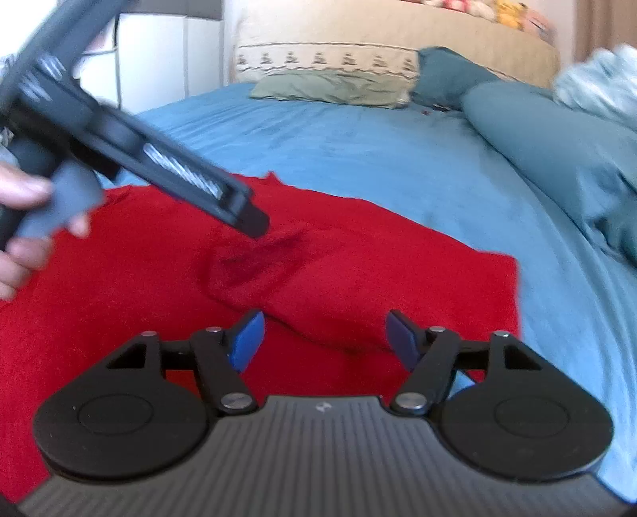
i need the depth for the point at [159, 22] 922 millimetres.
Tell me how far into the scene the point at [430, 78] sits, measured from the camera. 1110 millimetres.
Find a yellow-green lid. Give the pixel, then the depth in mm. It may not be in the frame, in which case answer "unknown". unknown
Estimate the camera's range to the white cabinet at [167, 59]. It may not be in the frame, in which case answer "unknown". 1093 millimetres.
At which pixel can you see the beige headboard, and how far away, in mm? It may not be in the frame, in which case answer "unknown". [358, 35], 1199 millimetres
